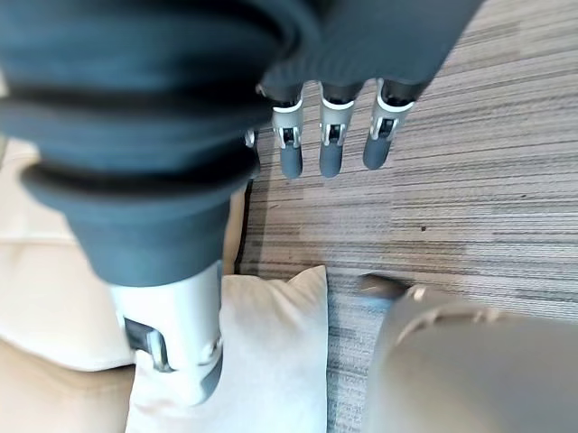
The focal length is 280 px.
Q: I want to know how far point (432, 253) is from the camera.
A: Roughly 57.2 cm.
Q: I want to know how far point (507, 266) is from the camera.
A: Roughly 52.0 cm.
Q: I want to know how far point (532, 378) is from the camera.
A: Roughly 17.1 cm.
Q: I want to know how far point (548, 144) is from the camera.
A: Roughly 52.3 cm.
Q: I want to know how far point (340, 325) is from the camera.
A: Roughly 61.6 cm.
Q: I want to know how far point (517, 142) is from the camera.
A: Roughly 54.5 cm.
